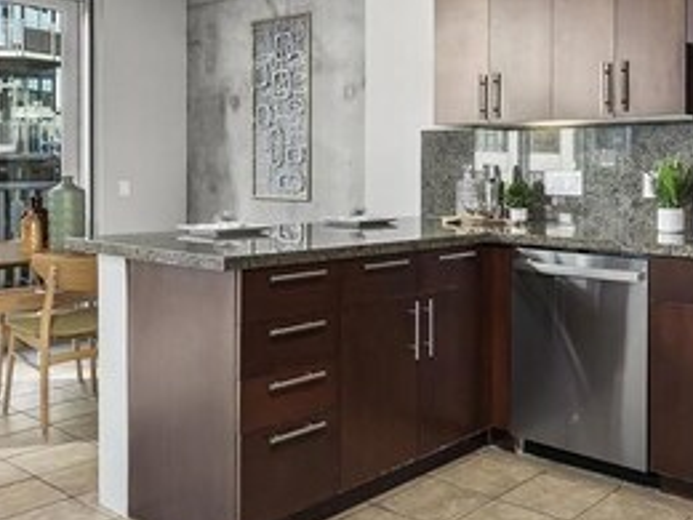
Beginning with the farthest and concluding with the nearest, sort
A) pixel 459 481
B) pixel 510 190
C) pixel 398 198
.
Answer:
pixel 398 198 → pixel 510 190 → pixel 459 481

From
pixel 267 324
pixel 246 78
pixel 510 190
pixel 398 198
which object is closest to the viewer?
pixel 267 324

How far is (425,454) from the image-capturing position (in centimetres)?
318

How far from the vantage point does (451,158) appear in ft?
13.6

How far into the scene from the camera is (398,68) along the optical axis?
4.45 meters

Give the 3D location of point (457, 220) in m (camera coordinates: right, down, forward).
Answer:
(0.53, -0.19, 3.79)

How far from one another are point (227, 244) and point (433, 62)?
1.87 m

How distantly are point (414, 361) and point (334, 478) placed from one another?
51cm

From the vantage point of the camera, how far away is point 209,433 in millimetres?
2651

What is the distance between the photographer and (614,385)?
2.98 m

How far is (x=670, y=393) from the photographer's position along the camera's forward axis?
2.82 metres

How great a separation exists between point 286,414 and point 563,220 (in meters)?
1.71

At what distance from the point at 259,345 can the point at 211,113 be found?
12.1 ft

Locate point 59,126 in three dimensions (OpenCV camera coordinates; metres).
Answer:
(-1.87, -0.91, 5.79)

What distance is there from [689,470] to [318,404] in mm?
1308

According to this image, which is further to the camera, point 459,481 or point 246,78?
point 246,78

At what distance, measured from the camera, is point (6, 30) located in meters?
5.47

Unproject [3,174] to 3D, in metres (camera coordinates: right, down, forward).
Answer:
(-2.11, -0.56, 5.56)

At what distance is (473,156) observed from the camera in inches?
160

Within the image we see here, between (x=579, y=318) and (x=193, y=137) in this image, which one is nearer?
(x=579, y=318)

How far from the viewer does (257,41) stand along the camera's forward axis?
552 centimetres

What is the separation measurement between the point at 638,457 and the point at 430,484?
78cm
